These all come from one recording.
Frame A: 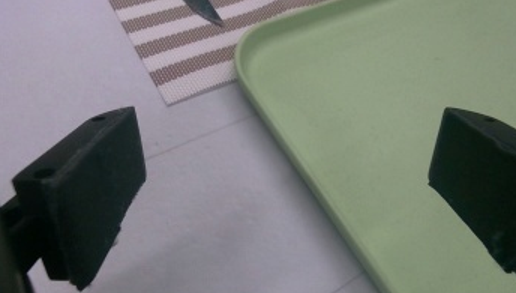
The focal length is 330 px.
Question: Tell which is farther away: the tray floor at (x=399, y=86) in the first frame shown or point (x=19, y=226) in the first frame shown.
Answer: the tray floor at (x=399, y=86) in the first frame shown

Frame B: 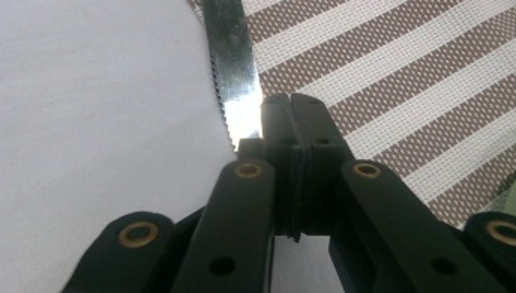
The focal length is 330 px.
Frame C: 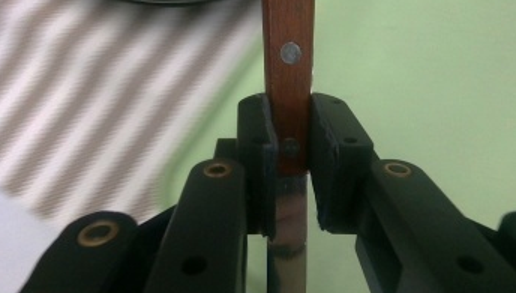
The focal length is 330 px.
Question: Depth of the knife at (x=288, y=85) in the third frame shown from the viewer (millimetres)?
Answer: approx. 95 mm

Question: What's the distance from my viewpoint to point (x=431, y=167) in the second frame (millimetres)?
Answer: approx. 112 mm

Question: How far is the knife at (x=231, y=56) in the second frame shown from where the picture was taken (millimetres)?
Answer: approx. 117 mm

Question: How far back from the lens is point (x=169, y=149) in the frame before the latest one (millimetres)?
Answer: approx. 108 mm

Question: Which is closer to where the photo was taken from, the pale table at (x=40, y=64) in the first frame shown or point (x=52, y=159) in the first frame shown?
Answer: point (x=52, y=159) in the first frame shown

